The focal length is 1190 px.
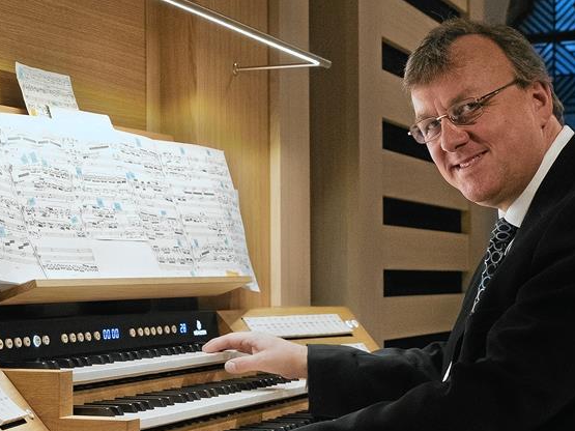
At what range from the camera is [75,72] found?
3.40 m

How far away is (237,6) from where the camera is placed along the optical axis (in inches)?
162

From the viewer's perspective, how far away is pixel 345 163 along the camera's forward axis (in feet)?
15.7

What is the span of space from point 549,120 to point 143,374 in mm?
1153

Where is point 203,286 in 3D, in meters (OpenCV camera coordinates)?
(-0.24, 0.21, 3.44)

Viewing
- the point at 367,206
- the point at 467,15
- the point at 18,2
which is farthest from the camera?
the point at 467,15

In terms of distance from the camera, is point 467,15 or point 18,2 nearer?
point 18,2

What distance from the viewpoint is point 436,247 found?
5.79 metres

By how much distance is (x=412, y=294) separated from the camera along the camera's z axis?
566 centimetres

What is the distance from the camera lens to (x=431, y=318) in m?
5.67

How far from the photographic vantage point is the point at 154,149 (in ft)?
11.3

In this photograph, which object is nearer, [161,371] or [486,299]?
[486,299]

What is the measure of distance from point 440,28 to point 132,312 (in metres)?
1.32

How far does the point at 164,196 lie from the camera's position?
11.1 feet

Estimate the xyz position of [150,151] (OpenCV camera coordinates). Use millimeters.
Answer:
(-392, -183, 3412)

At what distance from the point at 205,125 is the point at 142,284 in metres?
0.91

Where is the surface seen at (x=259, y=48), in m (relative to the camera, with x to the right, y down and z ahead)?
(-0.10, -0.59, 4.23)

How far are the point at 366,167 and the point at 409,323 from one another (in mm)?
897

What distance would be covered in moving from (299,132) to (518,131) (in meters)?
2.04

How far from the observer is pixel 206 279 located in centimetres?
340

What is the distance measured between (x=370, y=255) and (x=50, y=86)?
1.98 meters

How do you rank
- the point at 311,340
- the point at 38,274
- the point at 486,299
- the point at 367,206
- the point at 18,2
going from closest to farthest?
the point at 486,299, the point at 38,274, the point at 18,2, the point at 311,340, the point at 367,206

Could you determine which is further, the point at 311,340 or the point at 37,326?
the point at 311,340
